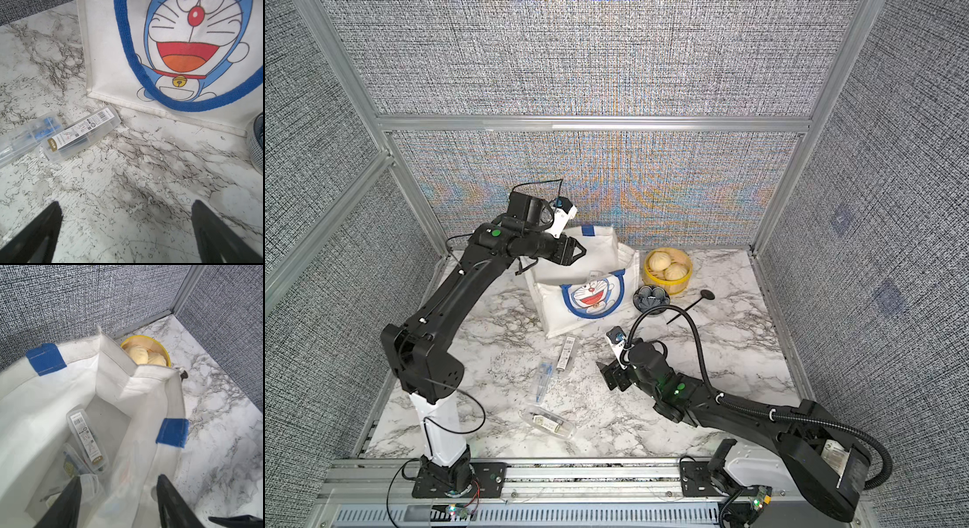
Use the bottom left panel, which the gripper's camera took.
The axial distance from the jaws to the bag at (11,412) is 4.3 in.
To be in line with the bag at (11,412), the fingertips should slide 5.7 in left.
